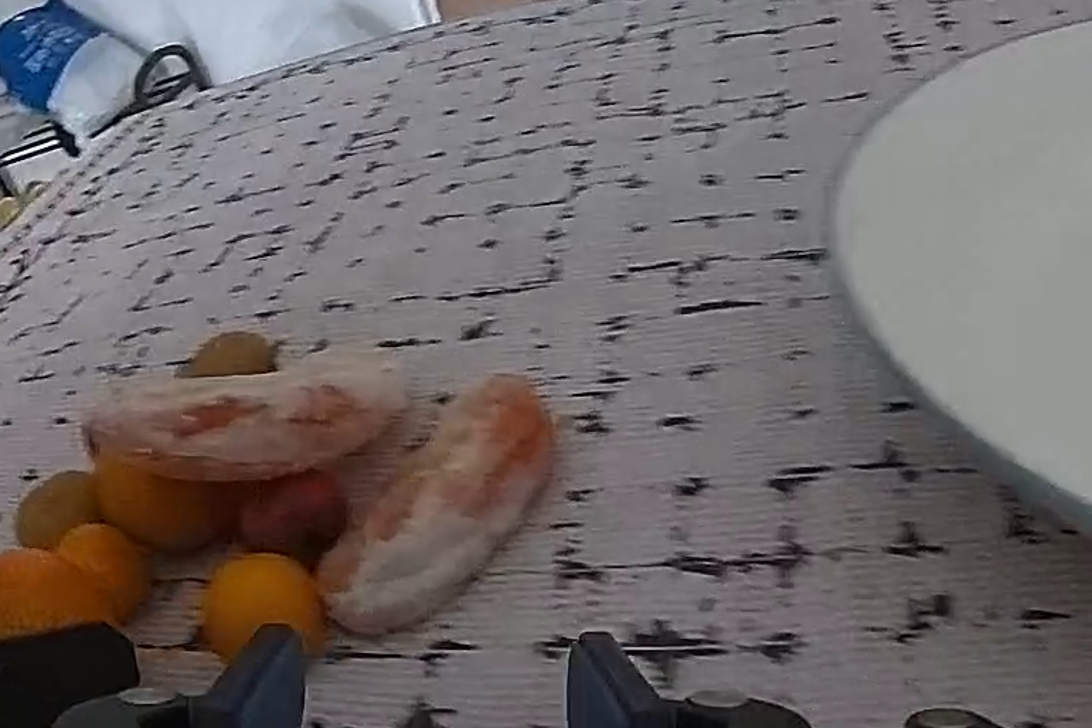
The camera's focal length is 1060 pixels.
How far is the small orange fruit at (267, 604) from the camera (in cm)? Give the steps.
Physical size ≈ 2.4 cm
Endpoints: (201, 611), (321, 599)
Size in the image = √((321 − 201)² + (611 − 599)²) = 121 px
Distance from the camera = focal length × physical size ÷ size in the image = 1060 × 2.4 ÷ 121 = 21.0 cm
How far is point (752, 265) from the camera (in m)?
0.261
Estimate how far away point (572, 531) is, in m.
0.214
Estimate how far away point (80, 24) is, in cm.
189.1
